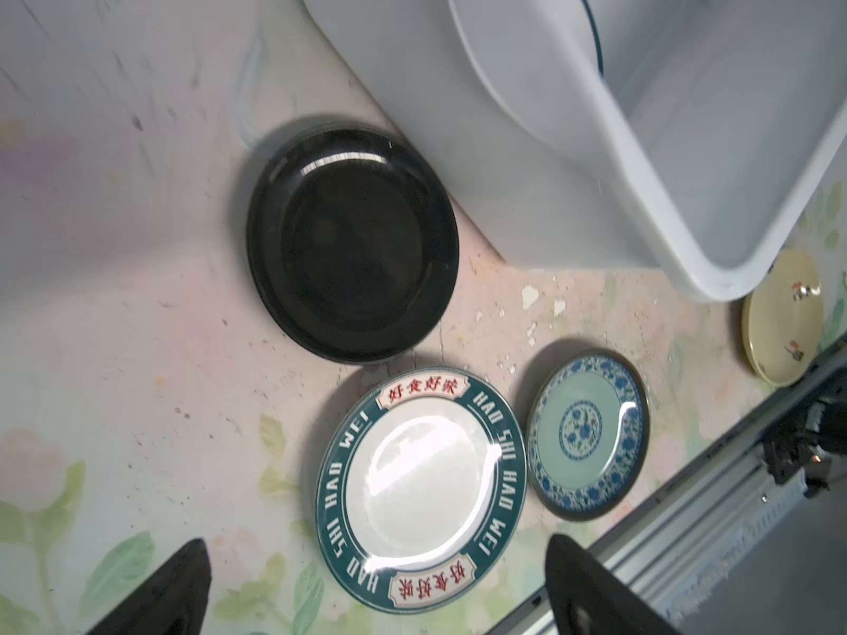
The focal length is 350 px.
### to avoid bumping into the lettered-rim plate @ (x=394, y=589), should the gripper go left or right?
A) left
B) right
A

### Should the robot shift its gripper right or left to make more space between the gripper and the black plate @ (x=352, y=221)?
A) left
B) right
B

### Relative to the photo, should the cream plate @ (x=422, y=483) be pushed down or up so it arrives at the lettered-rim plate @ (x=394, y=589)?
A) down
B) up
A

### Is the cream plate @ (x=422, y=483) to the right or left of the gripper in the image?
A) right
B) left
A

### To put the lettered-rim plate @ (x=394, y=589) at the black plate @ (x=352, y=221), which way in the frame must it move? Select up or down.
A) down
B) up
B

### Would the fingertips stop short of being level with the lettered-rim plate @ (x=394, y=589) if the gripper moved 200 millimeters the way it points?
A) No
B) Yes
A

